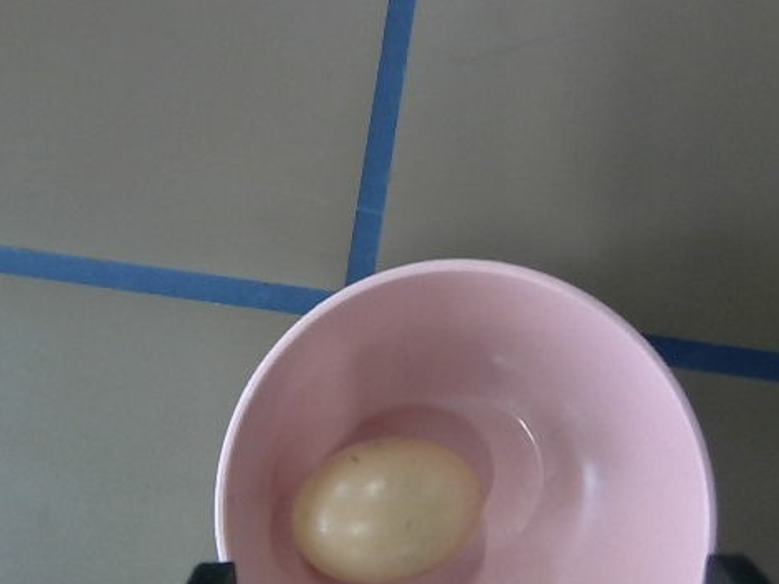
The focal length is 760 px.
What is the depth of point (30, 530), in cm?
27.4
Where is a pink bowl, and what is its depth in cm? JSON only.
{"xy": [487, 358], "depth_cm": 25.2}
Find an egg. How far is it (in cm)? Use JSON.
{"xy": [387, 510], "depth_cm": 23.1}
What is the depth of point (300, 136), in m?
0.281
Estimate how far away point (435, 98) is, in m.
0.280
